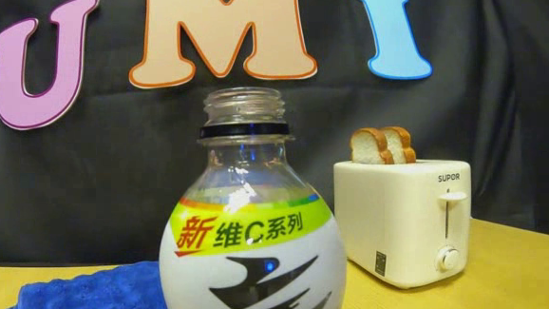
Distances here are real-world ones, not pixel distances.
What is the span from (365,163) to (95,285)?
0.395m

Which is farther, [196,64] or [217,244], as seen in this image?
[196,64]

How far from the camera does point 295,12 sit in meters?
0.611

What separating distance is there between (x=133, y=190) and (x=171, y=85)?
239mm

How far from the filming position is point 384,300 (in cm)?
29.9

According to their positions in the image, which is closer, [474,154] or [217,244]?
[217,244]

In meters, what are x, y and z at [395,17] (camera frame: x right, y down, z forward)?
(0.312, -0.409, 0.671)

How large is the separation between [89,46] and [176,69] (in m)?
0.201

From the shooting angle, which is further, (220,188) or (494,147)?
(494,147)

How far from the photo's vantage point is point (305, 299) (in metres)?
0.075

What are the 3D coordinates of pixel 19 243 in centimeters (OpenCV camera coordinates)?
(-55.7, 20.2, 46.1)

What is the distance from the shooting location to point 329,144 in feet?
2.068

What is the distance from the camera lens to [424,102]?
0.678 meters

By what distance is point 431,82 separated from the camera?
68.9 cm

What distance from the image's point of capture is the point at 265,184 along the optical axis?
0.088 m

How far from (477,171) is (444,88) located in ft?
0.946

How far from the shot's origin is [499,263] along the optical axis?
34.3 cm
